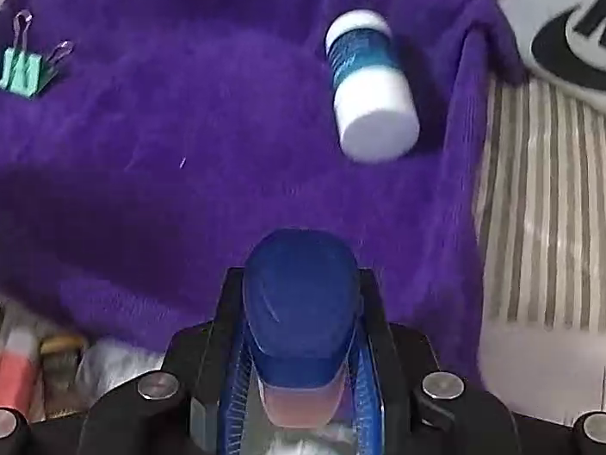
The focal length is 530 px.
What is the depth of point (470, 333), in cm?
16.5
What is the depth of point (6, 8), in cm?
34.1
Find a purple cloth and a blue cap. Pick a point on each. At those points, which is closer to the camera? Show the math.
Purple cloth: at (109, 199), depth ≈ 25.1 cm
Blue cap: at (300, 284), depth ≈ 10.1 cm
Comparison: 10.1 < 25.1
Closer to the camera: blue cap
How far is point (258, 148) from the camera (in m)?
0.262
